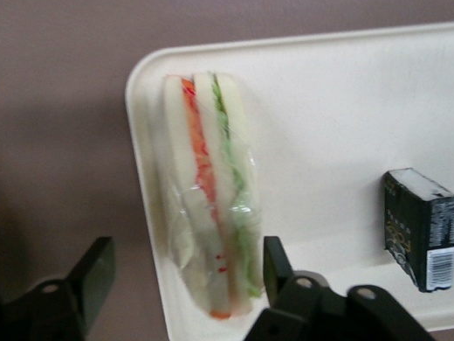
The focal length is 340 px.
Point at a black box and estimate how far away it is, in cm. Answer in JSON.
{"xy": [421, 227], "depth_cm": 23.2}
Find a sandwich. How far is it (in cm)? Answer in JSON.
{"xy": [212, 194], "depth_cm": 18.4}
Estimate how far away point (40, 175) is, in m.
0.255
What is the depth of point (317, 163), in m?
0.266
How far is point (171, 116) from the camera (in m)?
0.194
